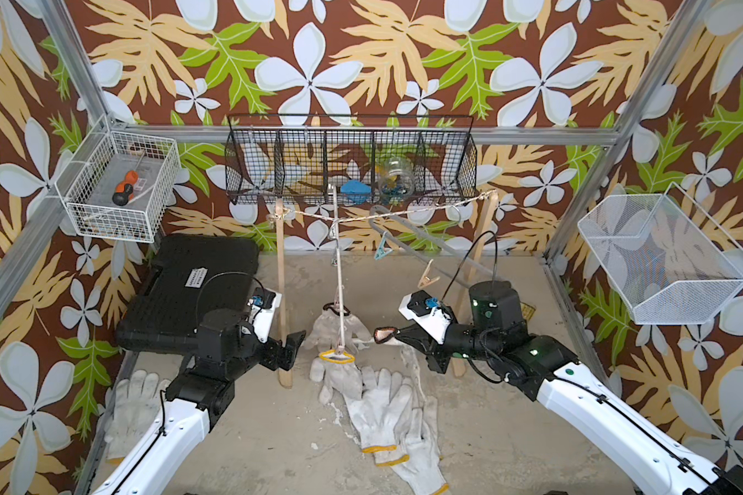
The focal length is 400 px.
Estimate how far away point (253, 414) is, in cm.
90.9
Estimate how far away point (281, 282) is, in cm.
80.7
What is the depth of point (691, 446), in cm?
77.5
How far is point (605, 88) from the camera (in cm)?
89.1
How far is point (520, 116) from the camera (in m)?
0.93
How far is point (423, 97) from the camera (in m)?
0.90
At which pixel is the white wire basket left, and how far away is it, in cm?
(120, 184), 81.7 cm
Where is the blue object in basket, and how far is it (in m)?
(354, 190), 0.959 m
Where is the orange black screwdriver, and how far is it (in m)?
(125, 191), 0.811 m
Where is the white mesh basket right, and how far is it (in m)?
(668, 261), 0.827 m
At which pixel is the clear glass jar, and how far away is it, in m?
(398, 183), 0.995 m
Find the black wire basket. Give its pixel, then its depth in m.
(309, 158), 1.007 m
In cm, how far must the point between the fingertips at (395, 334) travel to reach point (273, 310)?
22.8
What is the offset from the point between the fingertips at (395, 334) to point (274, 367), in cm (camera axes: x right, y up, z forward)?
-22.2, -5.8, -1.8
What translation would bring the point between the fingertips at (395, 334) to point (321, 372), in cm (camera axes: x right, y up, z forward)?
-14.3, -10.0, 15.7
